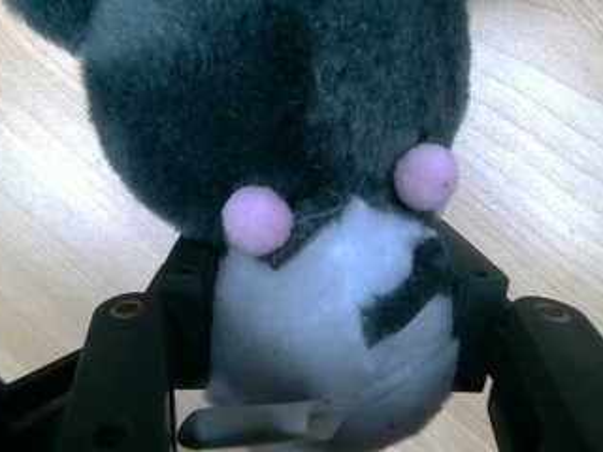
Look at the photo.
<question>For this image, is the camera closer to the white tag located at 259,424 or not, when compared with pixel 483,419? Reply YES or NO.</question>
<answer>YES</answer>
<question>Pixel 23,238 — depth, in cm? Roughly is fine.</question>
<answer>17 cm</answer>
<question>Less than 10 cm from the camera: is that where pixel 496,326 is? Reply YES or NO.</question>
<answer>YES</answer>
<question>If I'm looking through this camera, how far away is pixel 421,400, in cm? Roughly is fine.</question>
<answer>8 cm</answer>
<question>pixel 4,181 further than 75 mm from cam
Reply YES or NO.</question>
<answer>YES</answer>
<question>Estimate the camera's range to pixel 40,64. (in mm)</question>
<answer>166 mm</answer>
